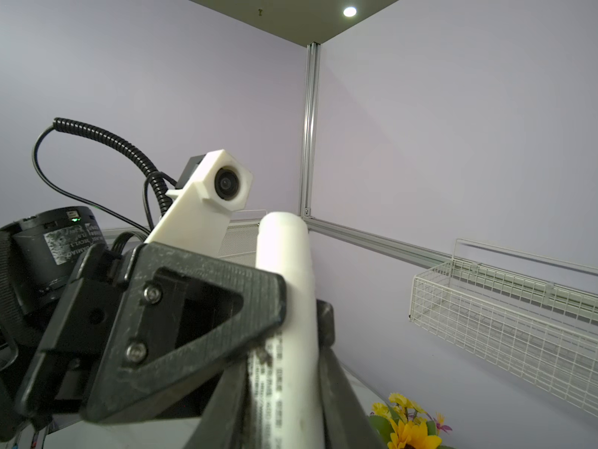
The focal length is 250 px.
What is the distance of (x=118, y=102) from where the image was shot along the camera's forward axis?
0.54 m

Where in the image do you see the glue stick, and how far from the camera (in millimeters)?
(286, 265), 89 millimeters

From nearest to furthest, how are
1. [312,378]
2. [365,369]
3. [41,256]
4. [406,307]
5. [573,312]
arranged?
1. [312,378]
2. [41,256]
3. [573,312]
4. [406,307]
5. [365,369]

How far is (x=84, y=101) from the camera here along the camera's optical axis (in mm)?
502

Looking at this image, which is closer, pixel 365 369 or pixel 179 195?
pixel 179 195

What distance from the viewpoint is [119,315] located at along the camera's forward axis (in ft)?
0.32

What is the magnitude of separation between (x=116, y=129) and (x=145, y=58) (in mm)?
170

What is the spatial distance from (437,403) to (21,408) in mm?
751

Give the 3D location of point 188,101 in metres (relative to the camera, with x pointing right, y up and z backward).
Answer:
(-0.288, 0.297, -0.626)

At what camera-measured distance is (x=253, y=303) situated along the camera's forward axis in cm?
7.9

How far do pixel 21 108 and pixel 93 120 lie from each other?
113 mm

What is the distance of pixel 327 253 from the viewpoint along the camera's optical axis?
0.86m

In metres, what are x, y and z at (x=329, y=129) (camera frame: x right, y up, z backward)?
(0.093, 0.285, -0.813)

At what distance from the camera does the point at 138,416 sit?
0.09 metres

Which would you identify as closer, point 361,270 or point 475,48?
point 475,48

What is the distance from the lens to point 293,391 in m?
0.07

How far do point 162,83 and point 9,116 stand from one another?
29.4 centimetres

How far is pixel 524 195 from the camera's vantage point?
462mm
